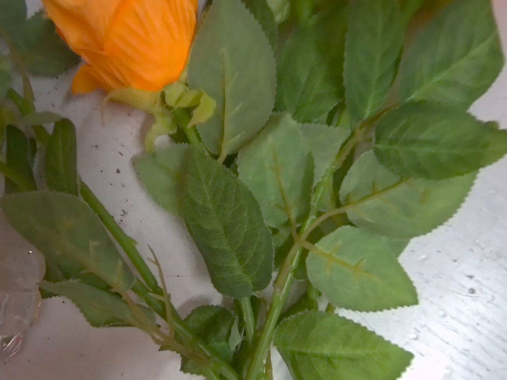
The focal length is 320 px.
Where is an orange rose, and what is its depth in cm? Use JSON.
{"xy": [121, 3], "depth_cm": 12.3}
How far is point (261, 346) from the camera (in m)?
0.13
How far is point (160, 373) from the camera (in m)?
0.16
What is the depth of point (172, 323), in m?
0.14
